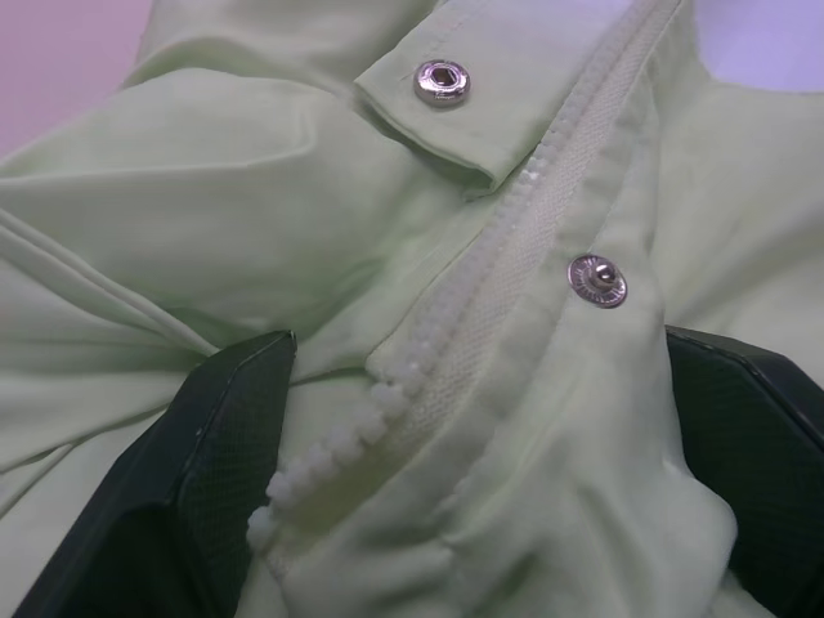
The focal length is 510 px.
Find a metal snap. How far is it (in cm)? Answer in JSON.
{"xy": [600, 278], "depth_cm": 8.1}
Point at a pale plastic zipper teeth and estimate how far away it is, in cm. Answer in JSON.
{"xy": [446, 307], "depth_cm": 7.7}
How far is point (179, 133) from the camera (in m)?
0.09
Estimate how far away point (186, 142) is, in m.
0.09
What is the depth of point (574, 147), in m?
0.09
